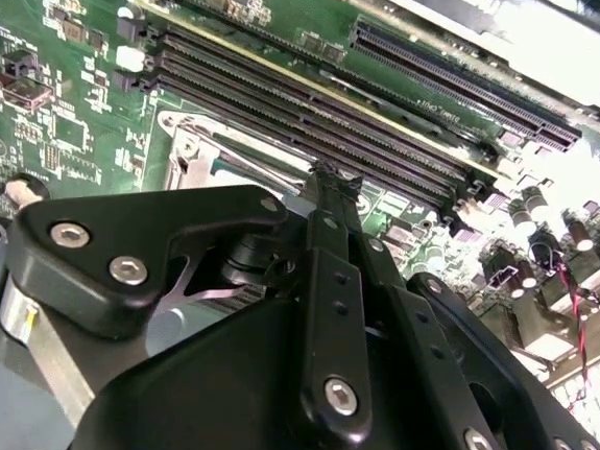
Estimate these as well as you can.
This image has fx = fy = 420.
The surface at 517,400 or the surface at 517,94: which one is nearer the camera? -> The surface at 517,400
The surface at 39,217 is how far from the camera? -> 7.1 centimeters
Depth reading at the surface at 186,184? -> 19.5 centimeters
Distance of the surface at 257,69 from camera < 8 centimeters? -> No
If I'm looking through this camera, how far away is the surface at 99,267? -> 6.8 centimeters
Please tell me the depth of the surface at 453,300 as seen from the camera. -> 11.7 centimeters
